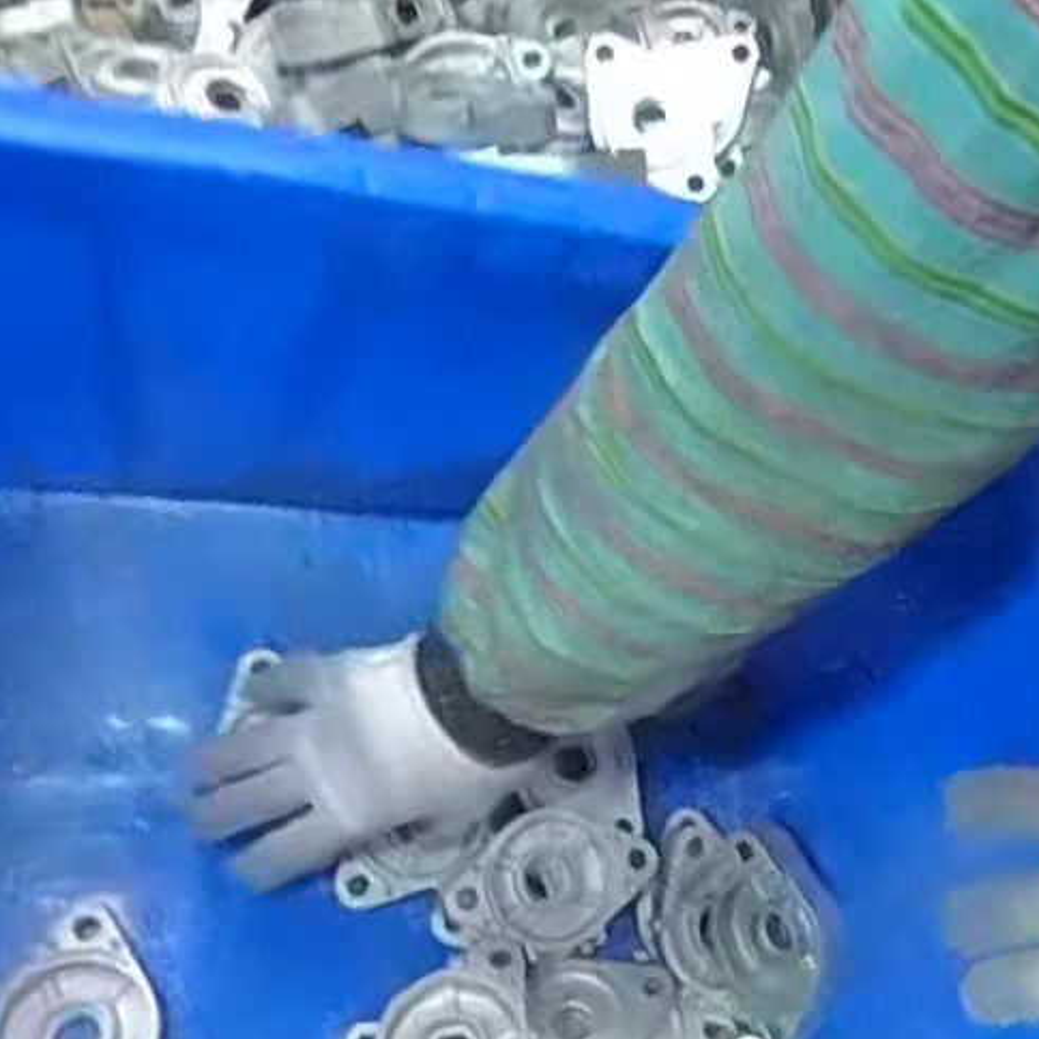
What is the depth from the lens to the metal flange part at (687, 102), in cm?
68.6
